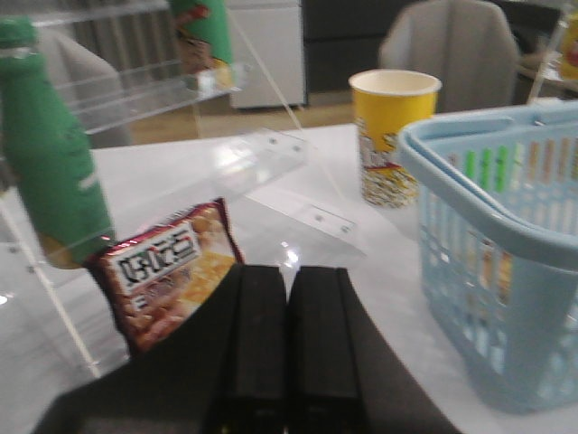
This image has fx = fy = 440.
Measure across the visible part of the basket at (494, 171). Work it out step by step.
Actual size ≈ 28.1 cm
Opposite edges: (487, 110), (516, 412)
Size in pixels = sqrt((516 - 487)^2 + (412 - 110)^2) = 303 px
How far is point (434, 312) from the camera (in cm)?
46.0
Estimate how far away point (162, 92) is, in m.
0.49
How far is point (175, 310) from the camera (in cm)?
40.7
